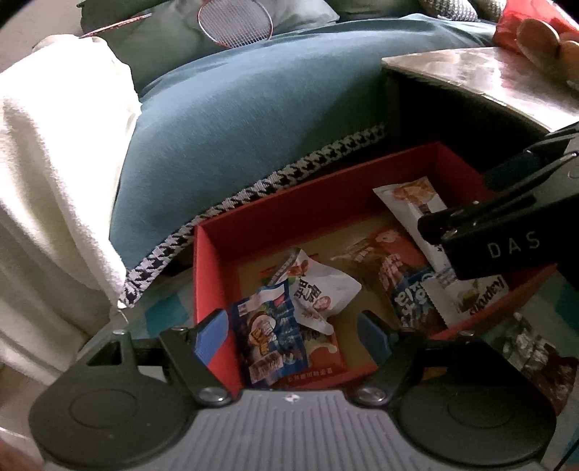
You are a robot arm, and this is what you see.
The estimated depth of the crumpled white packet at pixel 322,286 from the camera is 227 millimetres.
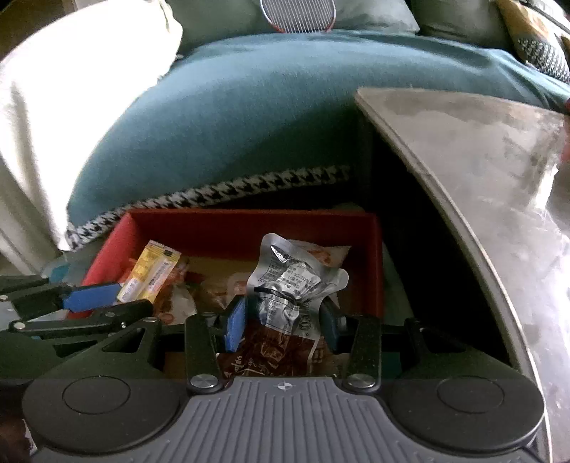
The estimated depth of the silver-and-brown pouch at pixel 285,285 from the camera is 137 millimetres.
